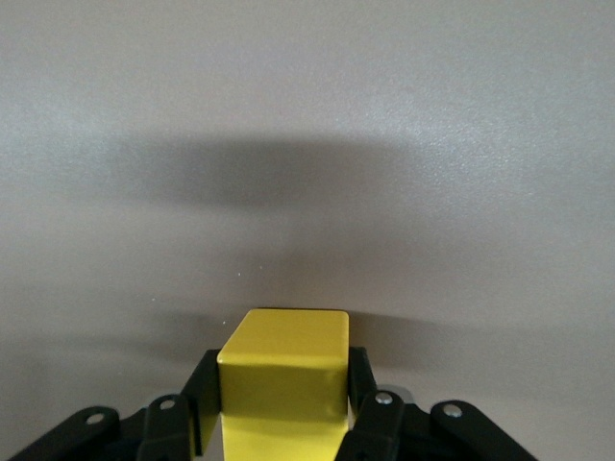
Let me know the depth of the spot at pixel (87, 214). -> 0.188 m
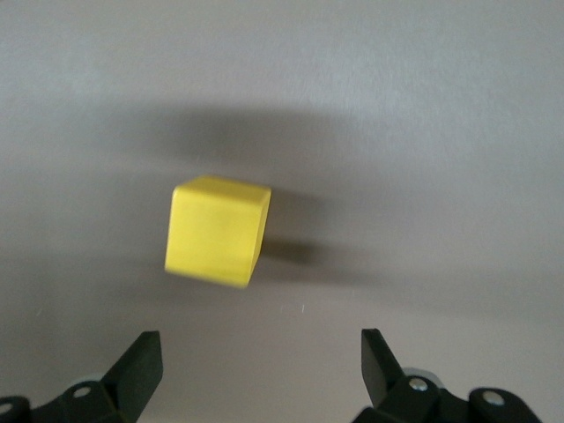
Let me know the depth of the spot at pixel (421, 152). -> 0.216 m
